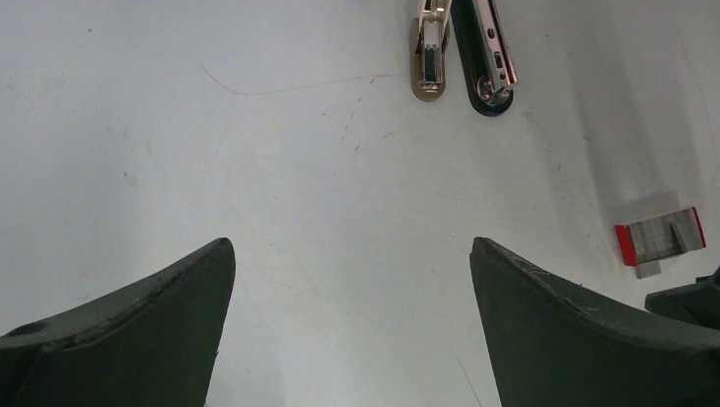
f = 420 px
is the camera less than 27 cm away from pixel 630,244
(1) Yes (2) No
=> 2
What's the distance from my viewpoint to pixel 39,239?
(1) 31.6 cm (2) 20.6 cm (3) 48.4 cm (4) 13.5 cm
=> 1
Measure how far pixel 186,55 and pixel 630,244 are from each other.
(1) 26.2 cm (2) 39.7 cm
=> 2
